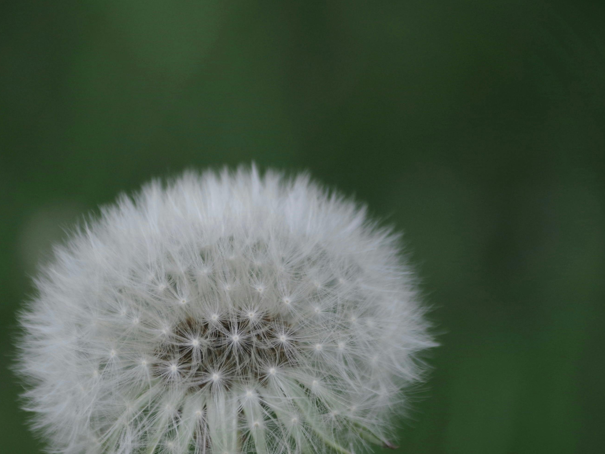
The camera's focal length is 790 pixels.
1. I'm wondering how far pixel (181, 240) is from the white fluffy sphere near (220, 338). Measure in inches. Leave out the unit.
0.5
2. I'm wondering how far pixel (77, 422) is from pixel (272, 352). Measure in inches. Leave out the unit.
0.9
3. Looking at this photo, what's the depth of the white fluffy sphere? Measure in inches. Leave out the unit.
3.1
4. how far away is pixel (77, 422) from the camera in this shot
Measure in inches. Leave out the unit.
3.2
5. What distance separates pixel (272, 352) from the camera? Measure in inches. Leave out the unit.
3.1
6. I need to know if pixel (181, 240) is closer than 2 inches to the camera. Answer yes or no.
No.
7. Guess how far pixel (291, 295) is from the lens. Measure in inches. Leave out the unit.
3.1
